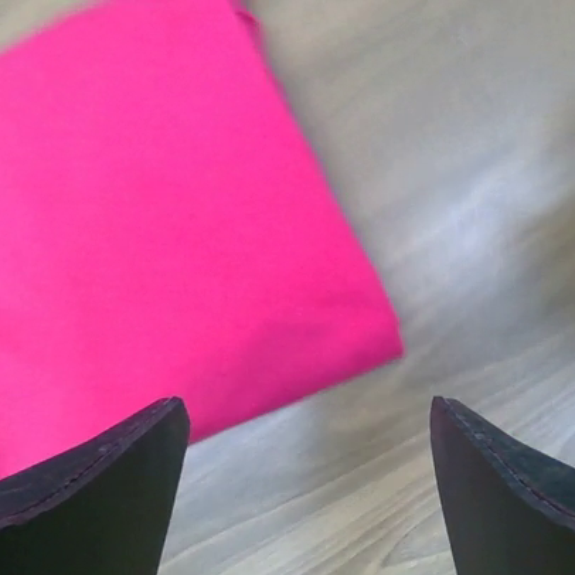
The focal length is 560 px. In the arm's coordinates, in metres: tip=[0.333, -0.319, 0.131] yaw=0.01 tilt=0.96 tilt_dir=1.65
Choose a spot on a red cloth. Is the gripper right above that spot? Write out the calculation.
Red cloth: at (109, 230)
Where the gripper would land: (341, 398)
Gap right in the picture ≈ -0.101 m
Gap up in the picture ≈ 0.075 m
Picture right, in the arm's axes = (cos(yaw), sin(yaw)) = (cos(0.01), sin(0.01)) = (1.000, 0.010)
Picture up, in the arm's axes = (-sin(yaw), cos(yaw)) = (-0.010, 1.000)
Move = gap right · picture right + gap up · picture up = -0.101 · (1.000, 0.010) + 0.075 · (-0.010, 1.000) = (-0.102, 0.074) m
Goal = tip + move = (0.333, -0.319) + (-0.102, 0.074) = (0.231, -0.245) m
Length of the move = √((-0.102)² + 0.074²) = 0.126 m
Lined up (within 0.02 m)? 0.126 ≥ 0.02, so no
